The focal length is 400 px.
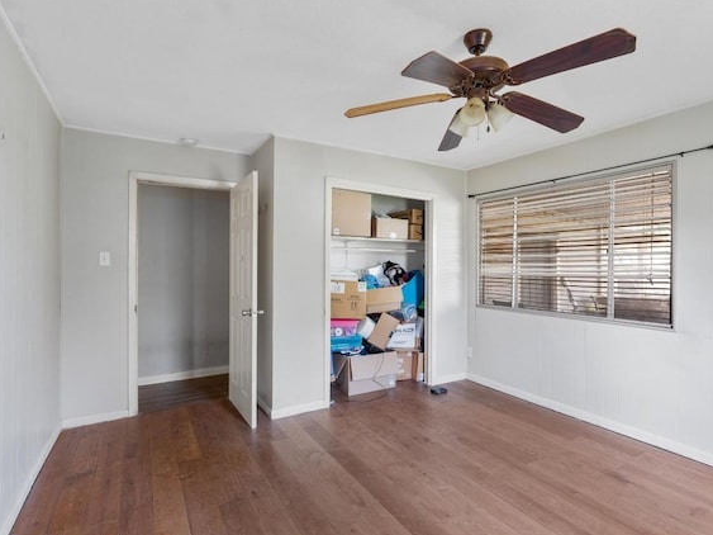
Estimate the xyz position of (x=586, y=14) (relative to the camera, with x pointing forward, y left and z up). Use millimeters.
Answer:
(1688, -1006, 1102)

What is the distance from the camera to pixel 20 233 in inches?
83.9

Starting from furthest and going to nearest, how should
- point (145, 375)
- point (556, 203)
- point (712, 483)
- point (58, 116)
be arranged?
point (145, 375)
point (556, 203)
point (58, 116)
point (712, 483)

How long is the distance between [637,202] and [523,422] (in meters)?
1.96

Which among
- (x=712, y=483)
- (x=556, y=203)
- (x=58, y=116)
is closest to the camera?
(x=712, y=483)

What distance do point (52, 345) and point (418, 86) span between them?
3.06 m

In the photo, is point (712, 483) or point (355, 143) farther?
point (355, 143)

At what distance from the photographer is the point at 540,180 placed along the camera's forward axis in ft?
11.9

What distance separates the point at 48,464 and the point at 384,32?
326 cm

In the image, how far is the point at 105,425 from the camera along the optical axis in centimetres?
325

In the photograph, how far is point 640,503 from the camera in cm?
214

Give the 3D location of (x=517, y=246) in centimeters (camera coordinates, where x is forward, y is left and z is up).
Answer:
(390, -161, 21)

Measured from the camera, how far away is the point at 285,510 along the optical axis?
214 centimetres

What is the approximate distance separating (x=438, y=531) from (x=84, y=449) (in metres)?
2.47

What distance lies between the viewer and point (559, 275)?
11.5 feet

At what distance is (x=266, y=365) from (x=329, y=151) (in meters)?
1.99

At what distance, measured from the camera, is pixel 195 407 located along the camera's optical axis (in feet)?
11.9

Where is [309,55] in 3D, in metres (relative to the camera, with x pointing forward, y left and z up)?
(2.08, 0.24, 1.11)

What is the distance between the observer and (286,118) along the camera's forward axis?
297 centimetres

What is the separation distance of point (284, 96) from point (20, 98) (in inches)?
54.1

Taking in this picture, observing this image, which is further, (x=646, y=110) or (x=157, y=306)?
(x=157, y=306)

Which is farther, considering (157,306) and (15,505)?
(157,306)

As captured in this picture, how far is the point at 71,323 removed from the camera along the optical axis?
3.21 metres
